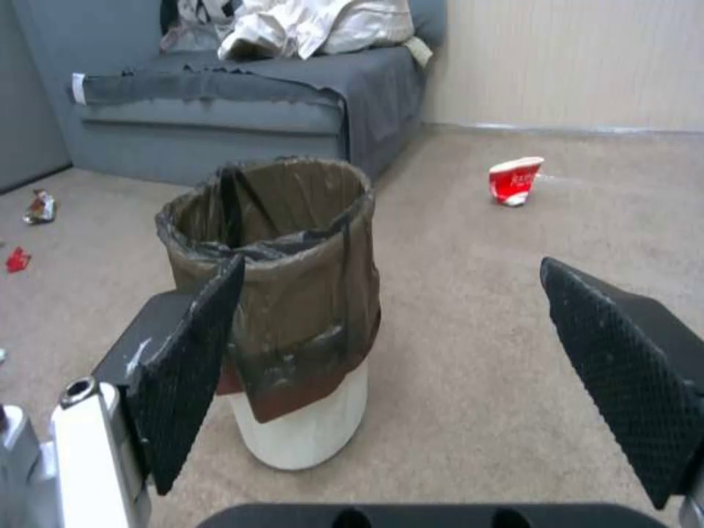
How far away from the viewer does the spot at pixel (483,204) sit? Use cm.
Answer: 100.6 centimeters.
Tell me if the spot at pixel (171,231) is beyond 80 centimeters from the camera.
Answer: No.
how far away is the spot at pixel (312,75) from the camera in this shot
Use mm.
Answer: 935 millimeters.
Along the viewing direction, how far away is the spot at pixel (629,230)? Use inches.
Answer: 32.7 inches.
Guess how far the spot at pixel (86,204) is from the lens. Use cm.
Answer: 130.8 centimeters.
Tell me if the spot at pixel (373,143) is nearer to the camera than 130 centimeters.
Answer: Yes.
